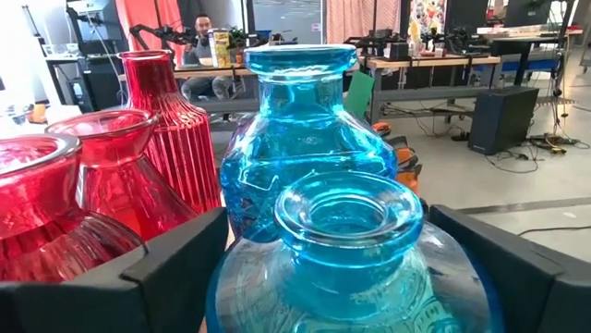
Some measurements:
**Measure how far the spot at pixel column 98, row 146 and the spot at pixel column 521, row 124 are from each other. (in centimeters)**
Somewhere around 377.3 centimeters.

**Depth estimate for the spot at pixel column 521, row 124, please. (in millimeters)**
Maybe 3049 millimeters.

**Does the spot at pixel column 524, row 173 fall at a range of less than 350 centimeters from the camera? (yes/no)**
yes

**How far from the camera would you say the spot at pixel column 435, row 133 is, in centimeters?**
About 355.8 centimeters.

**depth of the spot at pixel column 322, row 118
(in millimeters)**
Somewhere near 111 millimeters.

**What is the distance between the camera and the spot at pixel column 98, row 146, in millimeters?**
I'd estimate 117 millimeters.

